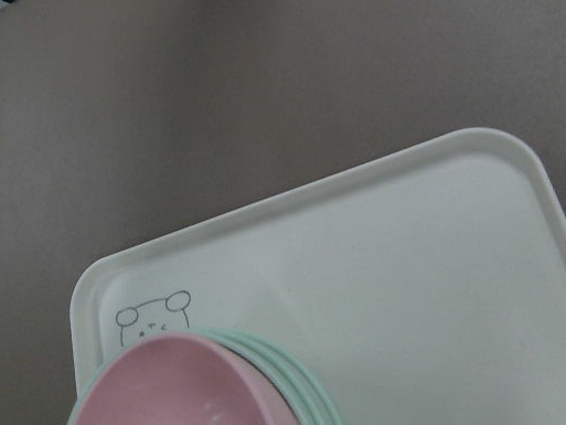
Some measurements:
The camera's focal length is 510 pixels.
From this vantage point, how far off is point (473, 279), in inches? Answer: 11 inches
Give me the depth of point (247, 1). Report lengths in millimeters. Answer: 367 millimeters
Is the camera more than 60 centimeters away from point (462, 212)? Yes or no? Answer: no
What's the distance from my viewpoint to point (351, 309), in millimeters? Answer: 293 millimeters
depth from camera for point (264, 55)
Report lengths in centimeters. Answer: 35 centimeters
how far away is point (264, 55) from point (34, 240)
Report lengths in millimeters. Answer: 228 millimeters
